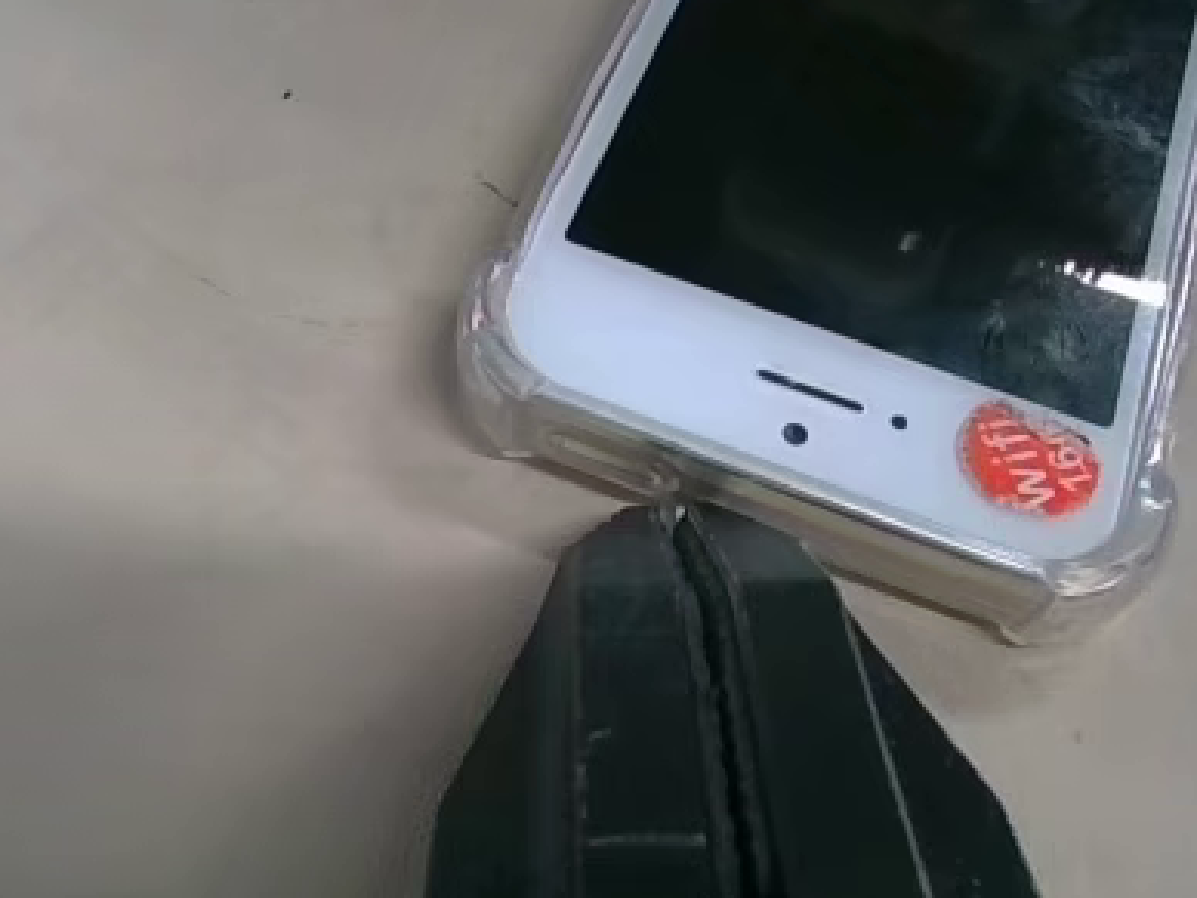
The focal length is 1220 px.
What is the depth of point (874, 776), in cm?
6.3
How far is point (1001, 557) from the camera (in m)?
0.099
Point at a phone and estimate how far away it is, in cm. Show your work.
Position in the image: (853, 257)
Endpoints: (577, 120), (1195, 202)
Size in the image = √((1195 − 577)² + (202 − 120)²) = 623 px
Real size ≈ 6.2 cm
Distance = focal length × real size ÷ size in the image = 1220 × 6.2 ÷ 623 = 12.1 cm
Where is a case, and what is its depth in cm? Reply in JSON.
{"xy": [1038, 603], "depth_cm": 9.9}
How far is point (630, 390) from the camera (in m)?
0.103
